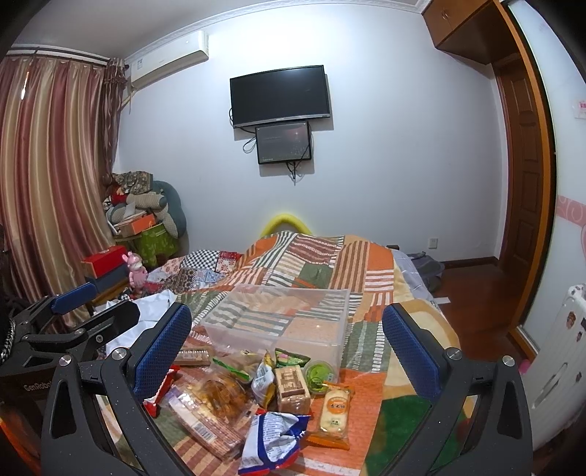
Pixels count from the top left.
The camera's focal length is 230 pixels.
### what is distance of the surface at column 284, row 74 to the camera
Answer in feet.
~4.4ft.

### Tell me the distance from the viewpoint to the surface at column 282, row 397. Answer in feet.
~0.8ft.

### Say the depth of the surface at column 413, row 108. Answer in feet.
~4.4ft.

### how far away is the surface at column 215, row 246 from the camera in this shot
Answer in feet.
~6.3ft.

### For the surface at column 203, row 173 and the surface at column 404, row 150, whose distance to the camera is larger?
The surface at column 203, row 173.

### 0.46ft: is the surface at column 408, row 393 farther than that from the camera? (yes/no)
Yes.

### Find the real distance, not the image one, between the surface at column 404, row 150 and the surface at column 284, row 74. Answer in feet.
~3.5ft.

